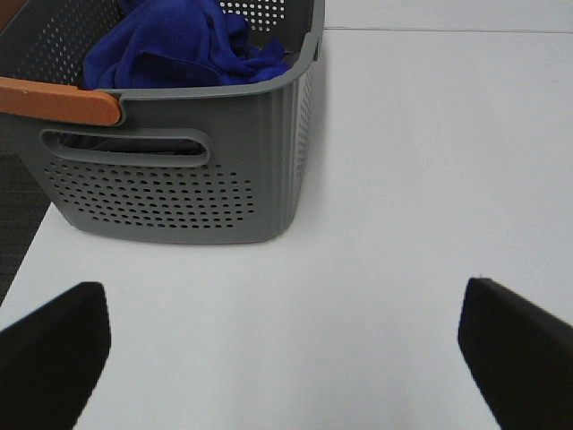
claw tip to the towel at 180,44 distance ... 0.431 m
